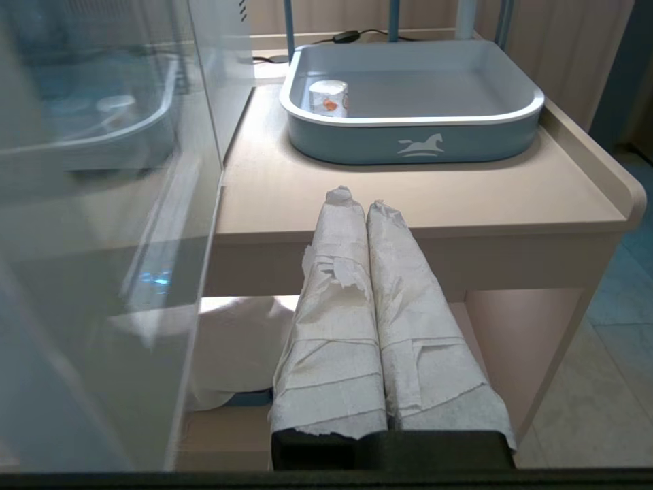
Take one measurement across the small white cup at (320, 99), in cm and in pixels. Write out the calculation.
Actual span ≈ 5.6 cm
Opposite edges: (306, 99), (347, 99)
Span in the image = 347 − 306 = 41 px
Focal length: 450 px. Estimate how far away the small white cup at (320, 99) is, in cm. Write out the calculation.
Distance = focal length × actual span ÷ span in the image = 450 × 5.6 ÷ 41 = 61.5 cm
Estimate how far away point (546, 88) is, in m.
1.04
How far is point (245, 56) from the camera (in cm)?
68.5
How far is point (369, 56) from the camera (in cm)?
78.5
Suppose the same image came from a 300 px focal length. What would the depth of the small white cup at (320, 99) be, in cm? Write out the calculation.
Distance = focal length × actual span ÷ span in the image = 300 × 5.6 ÷ 41 = 41.0 cm
